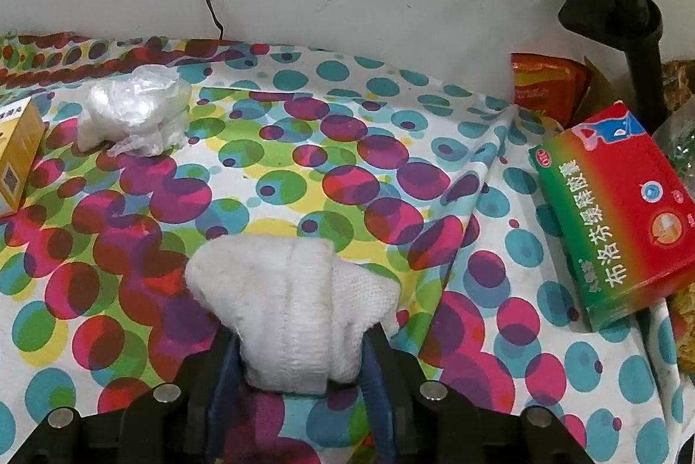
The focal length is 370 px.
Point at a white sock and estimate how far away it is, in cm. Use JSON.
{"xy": [295, 303], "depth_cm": 10.1}
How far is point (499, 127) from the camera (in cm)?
19.8
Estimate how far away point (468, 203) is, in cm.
14.9
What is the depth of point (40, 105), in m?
0.219
